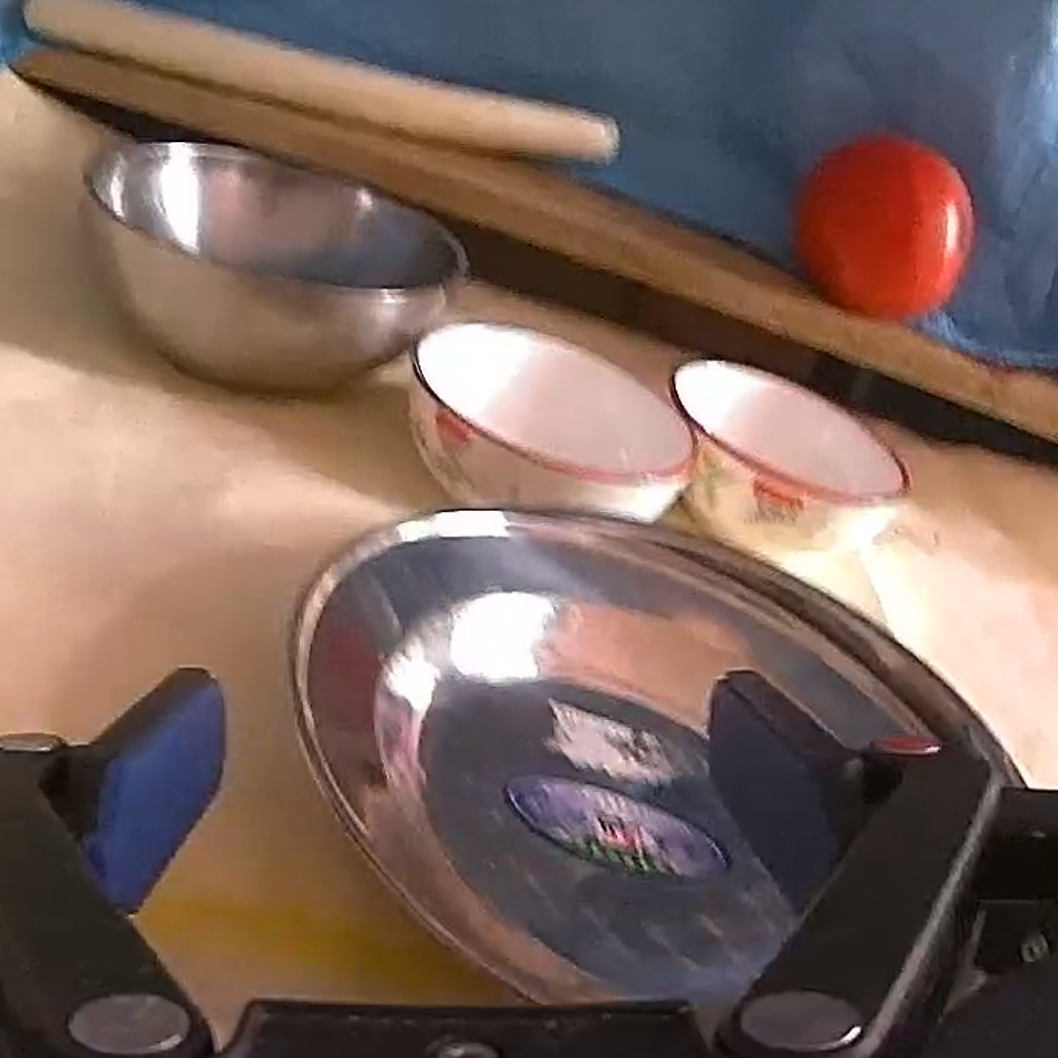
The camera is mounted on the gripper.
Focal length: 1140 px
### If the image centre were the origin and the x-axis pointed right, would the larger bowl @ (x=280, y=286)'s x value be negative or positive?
Negative.

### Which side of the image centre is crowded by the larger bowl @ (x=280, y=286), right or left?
Left.

